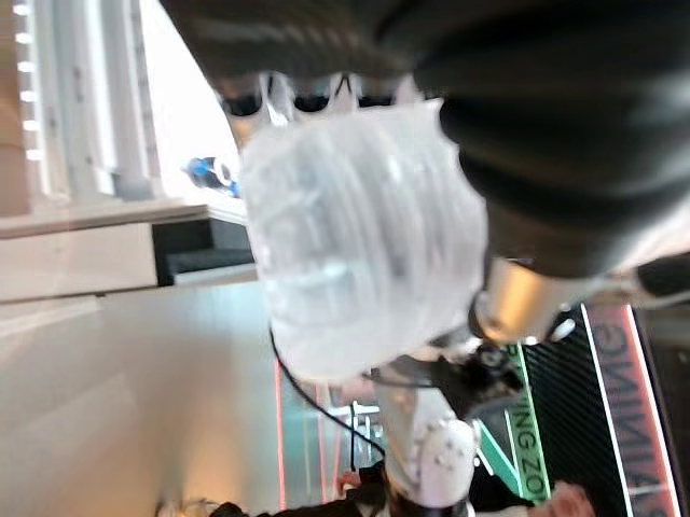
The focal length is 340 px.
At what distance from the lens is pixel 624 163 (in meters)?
0.052

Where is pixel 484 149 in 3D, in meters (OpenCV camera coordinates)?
(0.025, -0.024, 0.064)

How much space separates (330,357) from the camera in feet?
0.423

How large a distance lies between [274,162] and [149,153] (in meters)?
0.276

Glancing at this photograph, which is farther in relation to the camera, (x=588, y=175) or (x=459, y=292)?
(x=459, y=292)

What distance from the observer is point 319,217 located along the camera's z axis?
0.375 feet

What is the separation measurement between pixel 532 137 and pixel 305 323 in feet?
0.293

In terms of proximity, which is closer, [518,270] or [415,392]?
[518,270]

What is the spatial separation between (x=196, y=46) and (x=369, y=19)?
0.042 metres

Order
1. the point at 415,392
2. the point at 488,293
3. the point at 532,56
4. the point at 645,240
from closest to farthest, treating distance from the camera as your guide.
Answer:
the point at 532,56, the point at 645,240, the point at 488,293, the point at 415,392

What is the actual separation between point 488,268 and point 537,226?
0.029 meters

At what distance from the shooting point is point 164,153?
326 millimetres

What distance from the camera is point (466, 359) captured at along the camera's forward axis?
0.713ft

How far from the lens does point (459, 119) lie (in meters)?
0.064

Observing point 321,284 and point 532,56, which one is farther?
point 321,284

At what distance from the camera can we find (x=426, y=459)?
265 mm

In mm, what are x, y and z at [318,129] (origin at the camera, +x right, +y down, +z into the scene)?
(-12, -52, 120)

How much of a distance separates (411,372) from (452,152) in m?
0.160

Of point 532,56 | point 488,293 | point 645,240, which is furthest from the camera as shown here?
point 488,293

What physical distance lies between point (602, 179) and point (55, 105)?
471 millimetres

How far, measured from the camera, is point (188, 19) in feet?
0.226

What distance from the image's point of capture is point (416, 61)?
0.062m

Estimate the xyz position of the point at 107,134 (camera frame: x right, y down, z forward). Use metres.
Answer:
(-0.237, -0.139, 0.329)
